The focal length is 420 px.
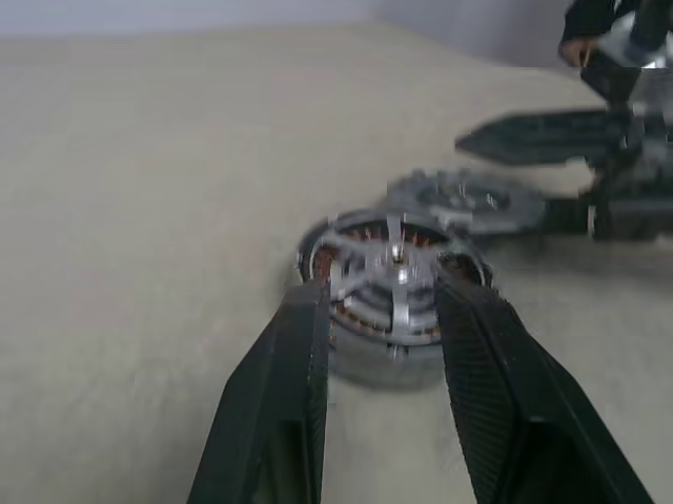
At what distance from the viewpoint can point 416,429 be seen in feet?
0.50

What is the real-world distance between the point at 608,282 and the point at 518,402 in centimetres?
21.3

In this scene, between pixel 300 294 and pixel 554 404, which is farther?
pixel 300 294

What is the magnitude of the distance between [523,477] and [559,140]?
0.17 m

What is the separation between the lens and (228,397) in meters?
0.07

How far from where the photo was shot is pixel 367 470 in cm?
14.0

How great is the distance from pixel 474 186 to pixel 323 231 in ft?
0.33

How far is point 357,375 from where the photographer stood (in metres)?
0.17

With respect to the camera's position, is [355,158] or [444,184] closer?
[444,184]

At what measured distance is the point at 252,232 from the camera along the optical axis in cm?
23.6

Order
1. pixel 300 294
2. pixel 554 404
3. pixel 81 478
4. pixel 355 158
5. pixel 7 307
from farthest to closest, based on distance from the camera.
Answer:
pixel 355 158 > pixel 7 307 > pixel 81 478 > pixel 300 294 > pixel 554 404

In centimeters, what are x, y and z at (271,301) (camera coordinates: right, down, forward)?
(-3.1, 2.3, 19.7)

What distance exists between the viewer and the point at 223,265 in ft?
0.70

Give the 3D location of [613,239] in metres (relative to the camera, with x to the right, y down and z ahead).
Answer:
(0.143, -0.007, 0.213)

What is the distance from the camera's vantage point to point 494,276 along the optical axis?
0.22 metres

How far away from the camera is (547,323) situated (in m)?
0.20

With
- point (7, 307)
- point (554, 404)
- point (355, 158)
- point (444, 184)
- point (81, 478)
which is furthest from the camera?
point (355, 158)

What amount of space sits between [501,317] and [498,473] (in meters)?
0.03

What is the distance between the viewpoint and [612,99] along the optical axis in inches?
7.21

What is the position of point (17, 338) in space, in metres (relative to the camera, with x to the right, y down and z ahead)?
(-0.130, 0.035, 0.166)

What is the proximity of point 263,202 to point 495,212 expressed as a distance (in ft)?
0.45

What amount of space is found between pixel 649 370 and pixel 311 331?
0.635ft

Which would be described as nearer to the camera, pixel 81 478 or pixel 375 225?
pixel 81 478
